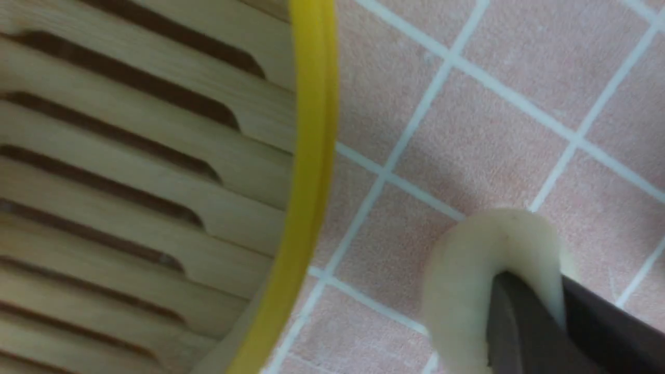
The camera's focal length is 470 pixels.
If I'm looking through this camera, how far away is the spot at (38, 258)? Roughly 13.1 cm.
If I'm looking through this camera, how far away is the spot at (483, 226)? Roughly 11.8 cm.
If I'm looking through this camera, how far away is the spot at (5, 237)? Roughly 12.9 cm.
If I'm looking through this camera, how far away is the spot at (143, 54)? Roughly 11.9 cm.
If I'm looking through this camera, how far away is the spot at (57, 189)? Roughly 12.8 cm.
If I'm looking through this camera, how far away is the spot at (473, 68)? Roughly 15.2 cm.
